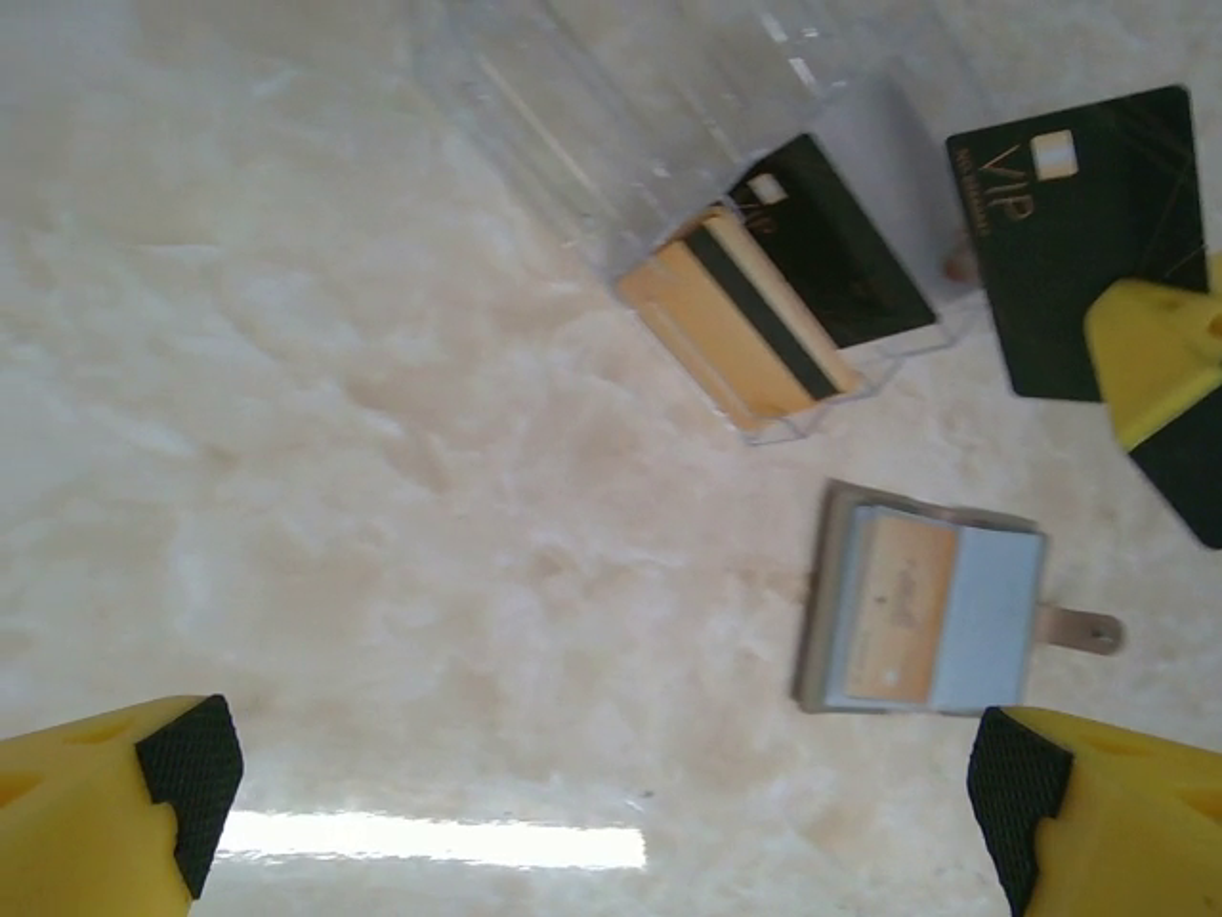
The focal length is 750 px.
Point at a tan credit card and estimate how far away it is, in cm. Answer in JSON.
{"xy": [909, 554], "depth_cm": 36.1}
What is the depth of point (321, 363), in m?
0.253
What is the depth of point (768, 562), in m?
0.338
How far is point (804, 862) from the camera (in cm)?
35.5
